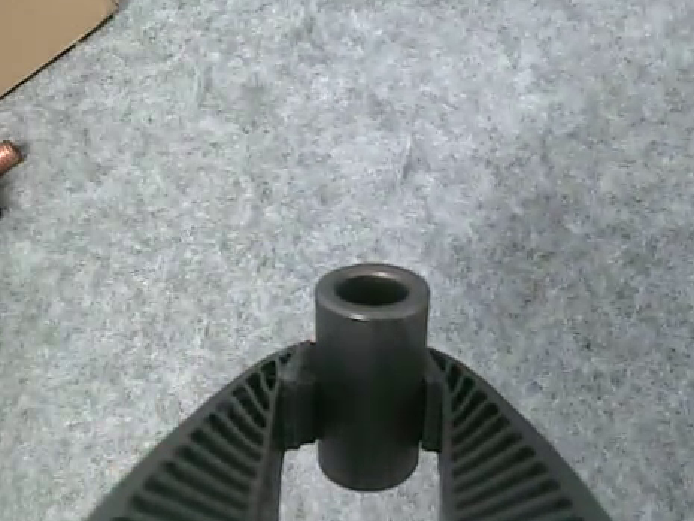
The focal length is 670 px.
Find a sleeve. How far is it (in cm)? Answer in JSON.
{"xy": [372, 411], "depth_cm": 11.6}
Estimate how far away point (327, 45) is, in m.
0.251
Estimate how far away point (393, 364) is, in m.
0.113
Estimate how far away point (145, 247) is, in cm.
23.9
